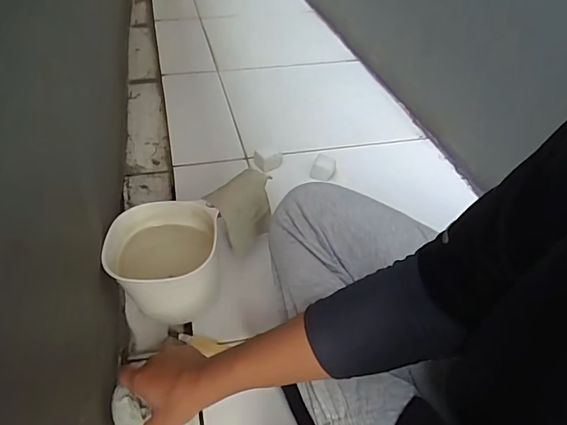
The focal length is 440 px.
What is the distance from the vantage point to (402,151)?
94.1 cm

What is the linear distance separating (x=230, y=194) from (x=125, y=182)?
0.980ft

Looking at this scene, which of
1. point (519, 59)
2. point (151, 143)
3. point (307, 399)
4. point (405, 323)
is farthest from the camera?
point (151, 143)

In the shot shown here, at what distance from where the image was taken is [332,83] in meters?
1.291

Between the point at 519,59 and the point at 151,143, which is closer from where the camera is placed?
the point at 519,59

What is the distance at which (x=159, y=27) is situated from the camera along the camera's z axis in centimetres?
133.2

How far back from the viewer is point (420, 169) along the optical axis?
0.934 meters

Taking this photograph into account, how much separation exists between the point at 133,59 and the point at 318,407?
1.047 meters

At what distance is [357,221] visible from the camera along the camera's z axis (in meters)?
0.498

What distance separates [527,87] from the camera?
23.44 inches

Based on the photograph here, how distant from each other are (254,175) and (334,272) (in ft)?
0.767

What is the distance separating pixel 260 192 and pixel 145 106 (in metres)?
0.517

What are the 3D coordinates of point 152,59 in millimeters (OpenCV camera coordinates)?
(-351, -410, 1157)

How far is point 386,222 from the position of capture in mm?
510

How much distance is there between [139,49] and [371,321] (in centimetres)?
110.8

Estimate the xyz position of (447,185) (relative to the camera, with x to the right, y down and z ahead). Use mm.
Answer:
(326, -54, 921)

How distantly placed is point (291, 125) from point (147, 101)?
18.85 inches

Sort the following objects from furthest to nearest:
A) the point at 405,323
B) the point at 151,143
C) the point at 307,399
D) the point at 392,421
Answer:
1. the point at 151,143
2. the point at 307,399
3. the point at 392,421
4. the point at 405,323

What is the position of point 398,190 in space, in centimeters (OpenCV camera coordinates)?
(23.3, -4.6, 93.3)

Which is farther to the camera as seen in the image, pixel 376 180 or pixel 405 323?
pixel 376 180

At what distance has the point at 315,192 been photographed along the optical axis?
542 millimetres

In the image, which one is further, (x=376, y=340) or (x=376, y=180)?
(x=376, y=180)

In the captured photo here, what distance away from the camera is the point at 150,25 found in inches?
51.21
